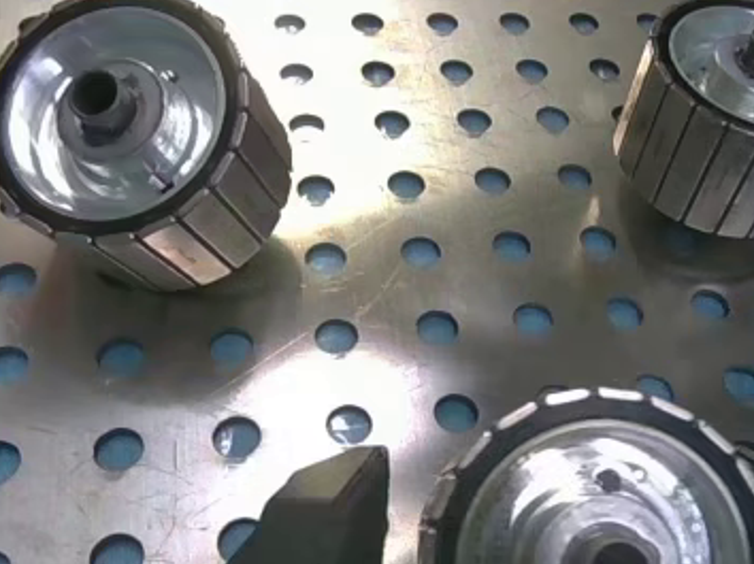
If you stood opposite the camera facing the lens, which side is the ribbed metal roller @ [748, 96] on, right or left?
=> left
Pushing the ribbed metal roller @ [748, 96] rightward: does that bring it nearer the image centre?
=> no
